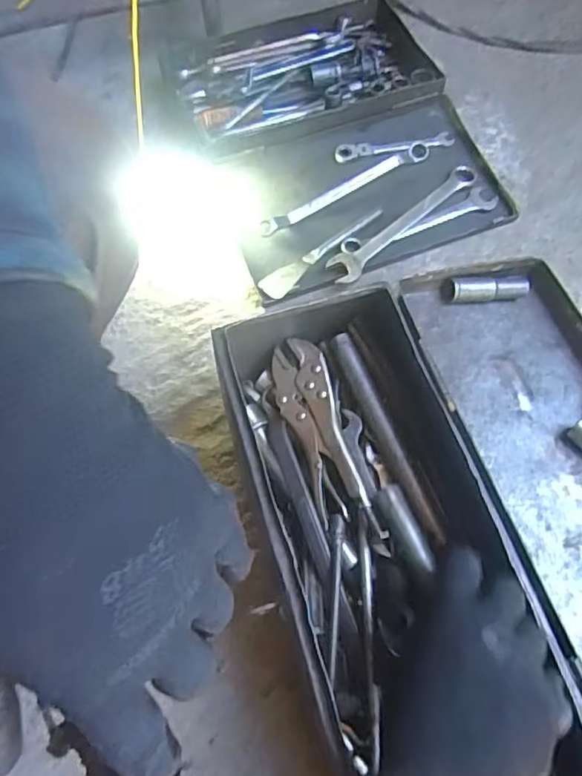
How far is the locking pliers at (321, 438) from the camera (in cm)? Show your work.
Edge pixels: (310, 342), (381, 540)
Actual span parallel to the image plane ≈ 18.1 cm
Apparent span = √((381 − 310)² + (540 − 342)²) = 210 px
Focal length ≈ 600 px
Distance from the camera = focal length × actual span / apparent span = 600 × 18.1 / 210 = 51.7 cm
